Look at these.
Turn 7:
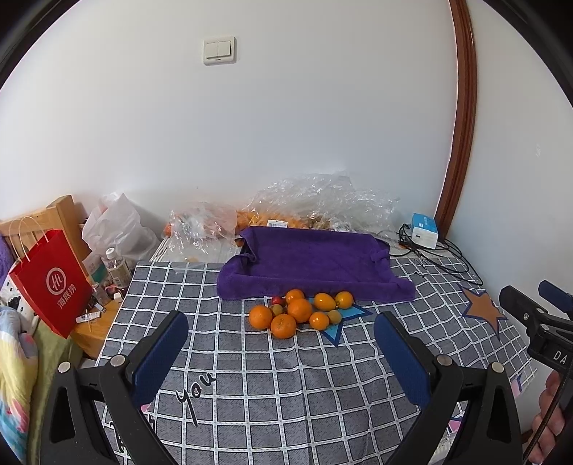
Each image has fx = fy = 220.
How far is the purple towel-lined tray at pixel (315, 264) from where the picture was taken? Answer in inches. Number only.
19.7
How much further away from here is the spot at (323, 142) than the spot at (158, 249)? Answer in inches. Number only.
3.5
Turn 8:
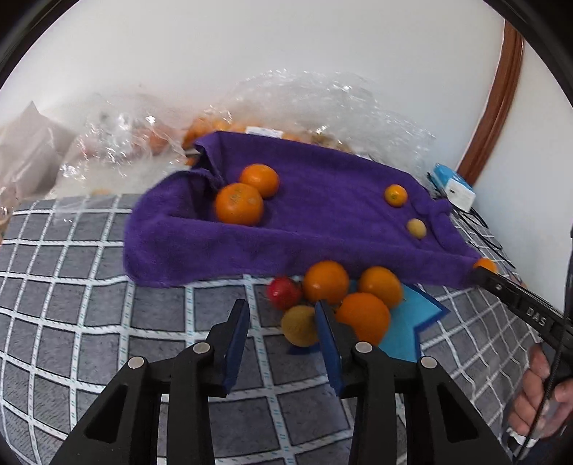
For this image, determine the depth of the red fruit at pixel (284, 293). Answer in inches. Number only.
5.3
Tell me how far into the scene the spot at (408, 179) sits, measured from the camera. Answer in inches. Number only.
13.2
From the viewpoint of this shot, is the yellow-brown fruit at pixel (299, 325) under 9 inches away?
yes
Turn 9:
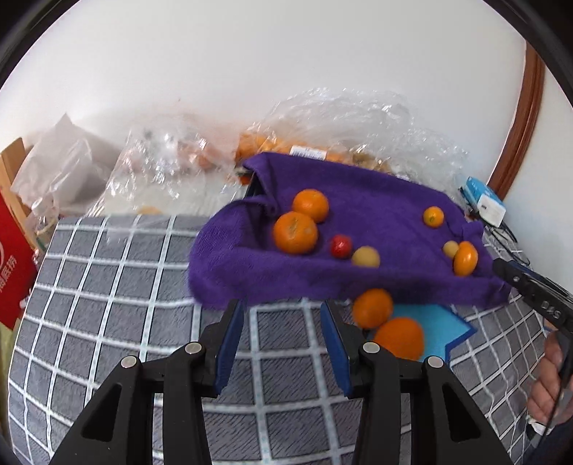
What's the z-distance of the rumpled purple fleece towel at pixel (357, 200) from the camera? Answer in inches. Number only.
11.9
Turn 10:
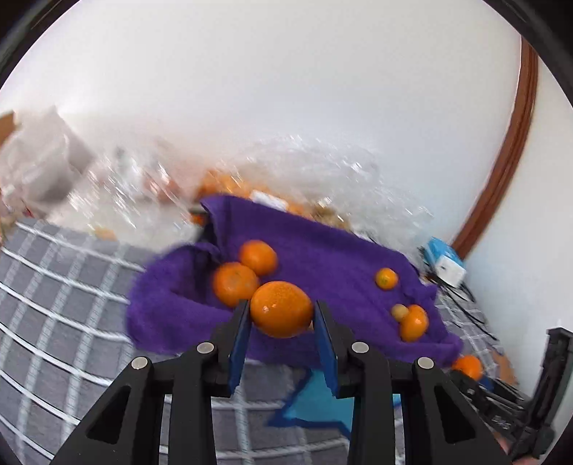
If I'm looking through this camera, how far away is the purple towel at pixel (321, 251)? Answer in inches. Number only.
13.1
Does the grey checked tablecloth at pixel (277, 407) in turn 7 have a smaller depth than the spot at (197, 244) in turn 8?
no
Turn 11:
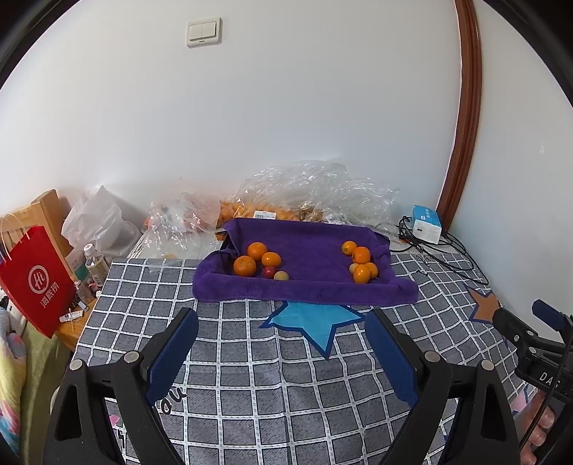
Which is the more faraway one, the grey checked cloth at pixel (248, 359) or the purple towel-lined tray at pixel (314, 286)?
purple towel-lined tray
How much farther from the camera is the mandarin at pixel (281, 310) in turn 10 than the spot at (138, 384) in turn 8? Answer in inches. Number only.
2.2
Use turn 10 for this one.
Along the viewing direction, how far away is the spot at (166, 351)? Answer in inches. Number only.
5.1
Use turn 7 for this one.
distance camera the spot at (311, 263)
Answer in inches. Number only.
19.8
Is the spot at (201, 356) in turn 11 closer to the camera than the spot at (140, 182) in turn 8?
no
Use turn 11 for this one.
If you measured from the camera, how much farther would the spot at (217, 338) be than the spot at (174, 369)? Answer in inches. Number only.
8.2
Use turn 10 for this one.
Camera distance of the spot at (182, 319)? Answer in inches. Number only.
5.2
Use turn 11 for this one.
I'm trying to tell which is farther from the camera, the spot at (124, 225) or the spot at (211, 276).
spot at (124, 225)
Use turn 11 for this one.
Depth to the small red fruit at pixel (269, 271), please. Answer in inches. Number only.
15.1
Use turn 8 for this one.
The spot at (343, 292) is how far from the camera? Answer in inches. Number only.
5.7
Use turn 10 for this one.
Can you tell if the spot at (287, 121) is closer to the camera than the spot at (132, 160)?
no
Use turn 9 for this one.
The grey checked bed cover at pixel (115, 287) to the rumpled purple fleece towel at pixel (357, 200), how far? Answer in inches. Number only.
12.1
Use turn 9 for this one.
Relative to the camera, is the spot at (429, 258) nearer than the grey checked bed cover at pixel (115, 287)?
no
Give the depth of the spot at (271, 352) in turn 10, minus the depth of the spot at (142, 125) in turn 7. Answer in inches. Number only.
-14.3
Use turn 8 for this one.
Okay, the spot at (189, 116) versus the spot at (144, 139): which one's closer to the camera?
spot at (144, 139)
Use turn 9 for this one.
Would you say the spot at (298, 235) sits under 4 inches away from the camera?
no
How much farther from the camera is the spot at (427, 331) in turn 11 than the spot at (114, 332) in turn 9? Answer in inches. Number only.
6.9
